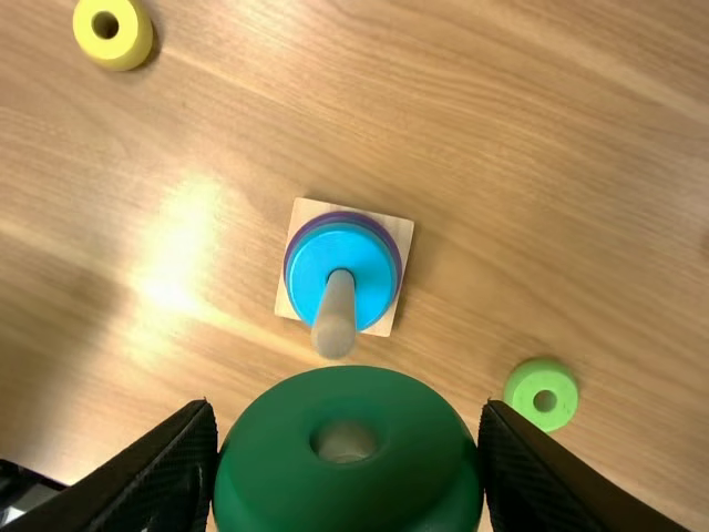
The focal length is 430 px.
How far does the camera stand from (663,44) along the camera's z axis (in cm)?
29.2

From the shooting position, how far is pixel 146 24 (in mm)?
282

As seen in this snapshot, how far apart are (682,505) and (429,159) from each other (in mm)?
345

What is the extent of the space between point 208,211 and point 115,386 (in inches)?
6.16

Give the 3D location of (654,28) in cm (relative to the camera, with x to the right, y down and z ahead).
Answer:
(20.9, -16.4, 29.0)

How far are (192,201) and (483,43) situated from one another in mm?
232

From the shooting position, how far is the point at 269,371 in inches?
12.93

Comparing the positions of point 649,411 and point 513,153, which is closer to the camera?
point 513,153

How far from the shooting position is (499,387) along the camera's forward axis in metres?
0.329

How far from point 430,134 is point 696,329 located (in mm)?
250

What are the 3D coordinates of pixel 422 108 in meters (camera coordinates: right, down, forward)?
(0.052, -0.112, 0.299)

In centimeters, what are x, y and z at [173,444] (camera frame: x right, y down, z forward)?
(-2.9, 3.0, 7.2)

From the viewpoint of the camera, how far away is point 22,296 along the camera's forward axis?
321mm

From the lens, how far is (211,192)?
0.309 m

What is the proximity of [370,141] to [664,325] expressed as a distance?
10.24 inches

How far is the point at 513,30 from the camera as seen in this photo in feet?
0.955

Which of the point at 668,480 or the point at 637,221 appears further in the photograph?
the point at 668,480

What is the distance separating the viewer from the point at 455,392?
1.083ft

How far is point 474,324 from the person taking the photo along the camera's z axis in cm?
32.2

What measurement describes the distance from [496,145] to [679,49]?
13.8 centimetres

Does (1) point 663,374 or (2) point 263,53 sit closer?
(2) point 263,53
